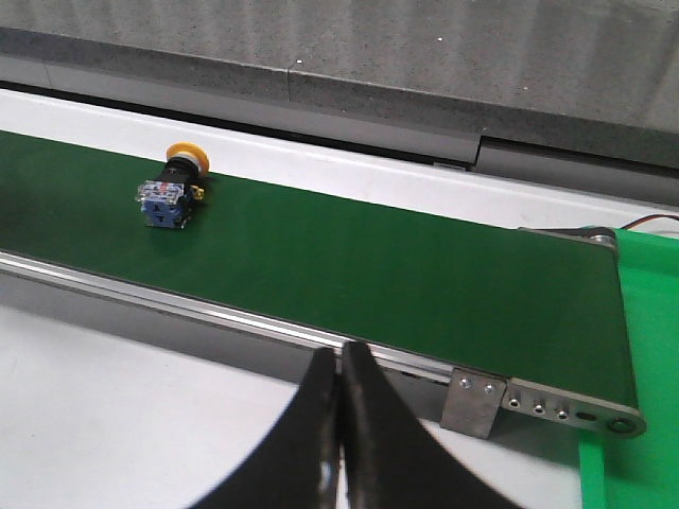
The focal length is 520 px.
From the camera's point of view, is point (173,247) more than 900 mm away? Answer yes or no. No.
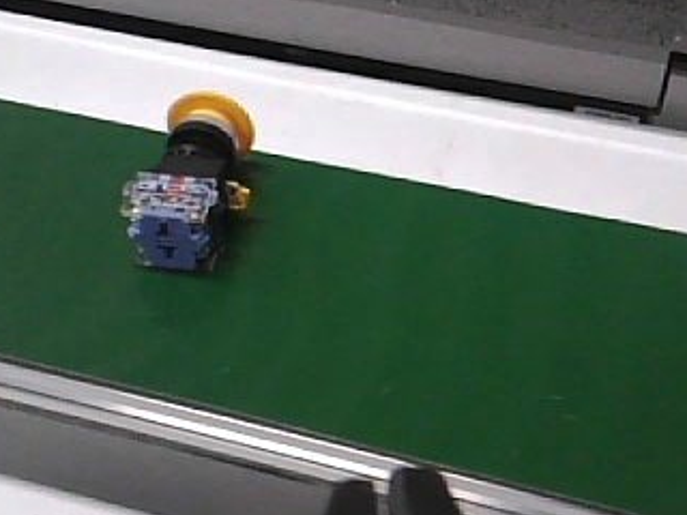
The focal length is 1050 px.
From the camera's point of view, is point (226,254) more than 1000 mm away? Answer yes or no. No.
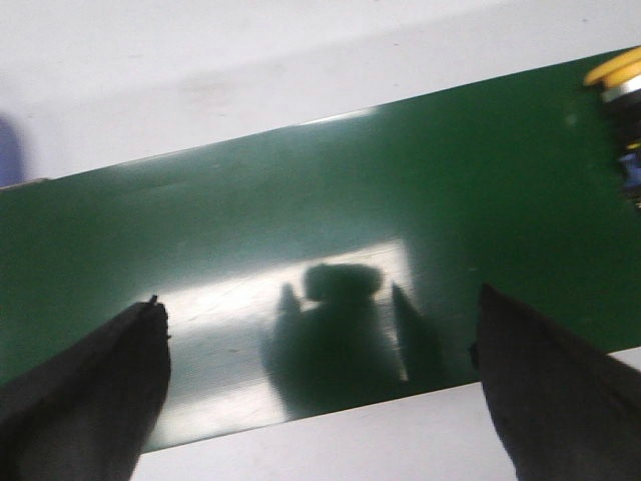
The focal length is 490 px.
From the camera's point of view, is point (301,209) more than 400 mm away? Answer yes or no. No.
